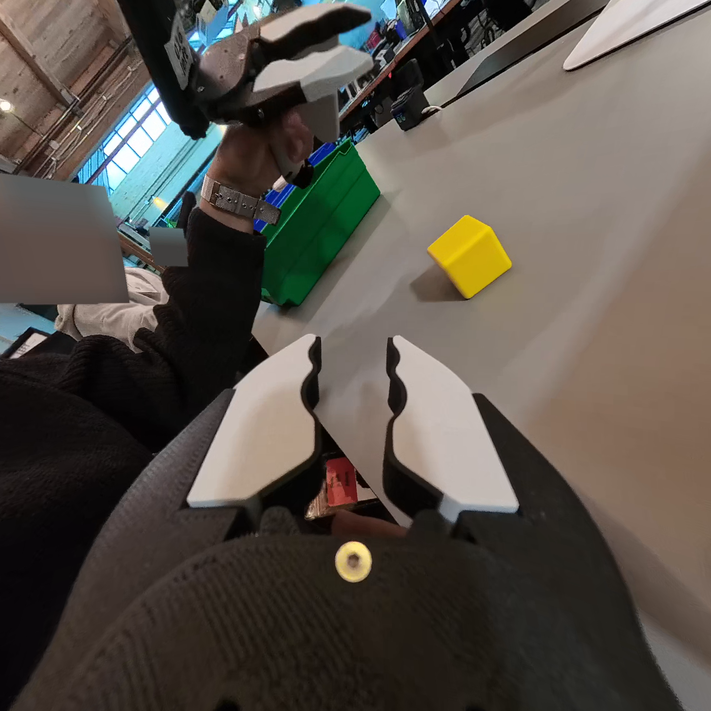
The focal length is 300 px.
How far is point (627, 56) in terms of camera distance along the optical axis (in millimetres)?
277

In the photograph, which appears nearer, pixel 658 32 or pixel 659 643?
pixel 659 643

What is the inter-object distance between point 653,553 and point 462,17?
7.825 feet

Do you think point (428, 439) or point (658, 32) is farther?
point (658, 32)

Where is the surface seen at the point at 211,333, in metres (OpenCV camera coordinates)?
(-0.167, -0.026, 0.345)

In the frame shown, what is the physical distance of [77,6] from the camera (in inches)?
142.12

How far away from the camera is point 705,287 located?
5.55 inches

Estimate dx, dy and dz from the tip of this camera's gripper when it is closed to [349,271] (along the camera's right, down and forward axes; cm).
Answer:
(-0.8, -12.1, 31.1)

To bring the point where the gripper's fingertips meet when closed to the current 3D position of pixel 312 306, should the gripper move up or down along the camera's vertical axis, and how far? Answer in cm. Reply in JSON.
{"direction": "up", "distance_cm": 7.3}

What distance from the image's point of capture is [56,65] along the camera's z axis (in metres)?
3.892

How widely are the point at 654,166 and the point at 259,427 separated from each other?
0.945 feet

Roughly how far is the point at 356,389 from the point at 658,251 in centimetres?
22.3

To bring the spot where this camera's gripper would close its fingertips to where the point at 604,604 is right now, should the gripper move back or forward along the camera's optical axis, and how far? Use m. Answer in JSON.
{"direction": "back", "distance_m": 0.096}

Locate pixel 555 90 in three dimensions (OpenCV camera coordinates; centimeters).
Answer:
(22.3, -29.5, 33.3)

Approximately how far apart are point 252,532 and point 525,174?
1.171 feet

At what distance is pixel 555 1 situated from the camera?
1.582 ft

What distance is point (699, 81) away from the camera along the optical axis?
20.7 cm

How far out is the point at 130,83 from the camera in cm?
458.4

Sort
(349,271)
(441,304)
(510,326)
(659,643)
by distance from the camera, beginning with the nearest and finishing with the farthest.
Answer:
(659,643) → (510,326) → (441,304) → (349,271)

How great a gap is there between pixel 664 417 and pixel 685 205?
0.131 metres

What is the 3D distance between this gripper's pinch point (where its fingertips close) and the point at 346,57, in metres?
0.223

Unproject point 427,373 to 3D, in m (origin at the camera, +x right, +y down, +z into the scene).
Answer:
(0.025, 0.006, 0.104)

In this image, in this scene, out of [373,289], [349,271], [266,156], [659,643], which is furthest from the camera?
[349,271]

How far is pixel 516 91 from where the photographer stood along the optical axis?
1.319 feet

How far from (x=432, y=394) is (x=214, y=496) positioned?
6.5cm

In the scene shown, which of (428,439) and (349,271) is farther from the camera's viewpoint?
(349,271)

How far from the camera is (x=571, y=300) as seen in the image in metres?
0.184
